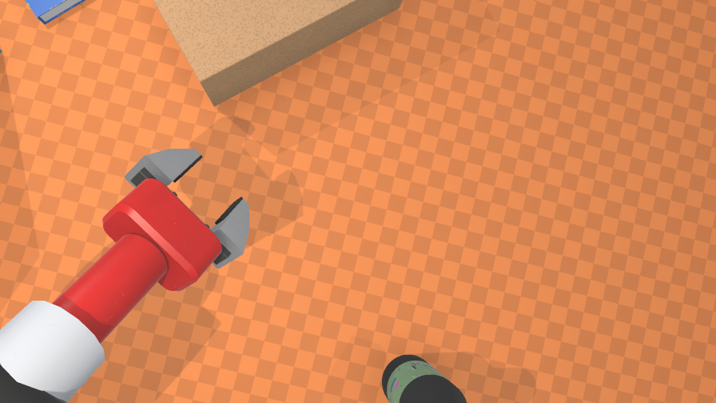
What's the distance to the spot at [256, 11] from the camera position? In inches, please.
23.4in.
depth of the spot at [481, 68]
In inches, please.
28.2in.
Estimate the distance from the camera to the spot at [500, 193]. In inches, please.
27.7in.
